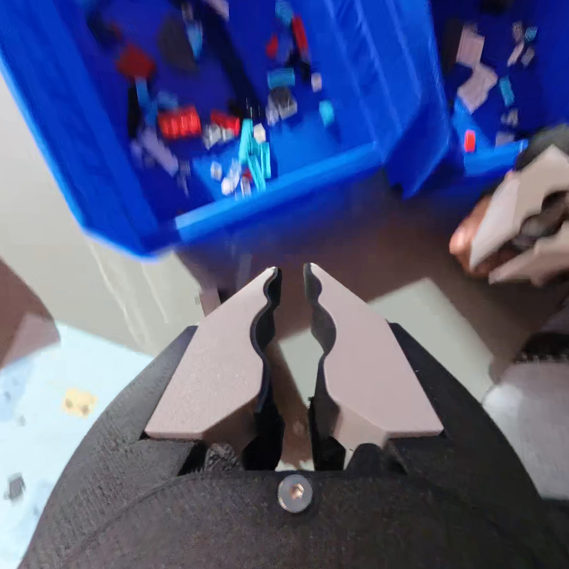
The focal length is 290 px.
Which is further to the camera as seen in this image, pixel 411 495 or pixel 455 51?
pixel 455 51

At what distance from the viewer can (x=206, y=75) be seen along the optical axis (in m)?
0.260

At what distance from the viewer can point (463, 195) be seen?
0.956ft

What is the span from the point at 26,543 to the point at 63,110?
0.349 m

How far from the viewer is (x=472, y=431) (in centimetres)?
6.0

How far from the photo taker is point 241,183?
0.262 meters

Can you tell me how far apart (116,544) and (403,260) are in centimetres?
29.1

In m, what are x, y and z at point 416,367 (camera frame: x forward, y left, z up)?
(0.077, -0.037, -0.024)

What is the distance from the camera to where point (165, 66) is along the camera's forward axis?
0.257m

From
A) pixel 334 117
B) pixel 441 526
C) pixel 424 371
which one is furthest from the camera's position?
pixel 334 117

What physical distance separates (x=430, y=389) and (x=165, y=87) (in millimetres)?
301

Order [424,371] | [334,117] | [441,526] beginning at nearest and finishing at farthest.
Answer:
[441,526] → [424,371] → [334,117]

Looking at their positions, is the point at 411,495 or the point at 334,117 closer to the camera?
the point at 411,495

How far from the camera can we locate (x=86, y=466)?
5.8 cm

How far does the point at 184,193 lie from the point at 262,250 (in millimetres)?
84

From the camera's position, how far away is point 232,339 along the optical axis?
3.54 inches

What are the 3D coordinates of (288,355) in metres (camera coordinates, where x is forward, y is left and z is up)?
(0.273, -0.006, -0.070)

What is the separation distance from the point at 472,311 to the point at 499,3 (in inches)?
11.79

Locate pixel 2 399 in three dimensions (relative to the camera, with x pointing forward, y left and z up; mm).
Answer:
(246, 236, -98)

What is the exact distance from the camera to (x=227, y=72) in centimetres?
25.5

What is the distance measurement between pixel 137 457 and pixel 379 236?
0.270m

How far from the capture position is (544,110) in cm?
29.5

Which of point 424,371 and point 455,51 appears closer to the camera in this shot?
point 424,371
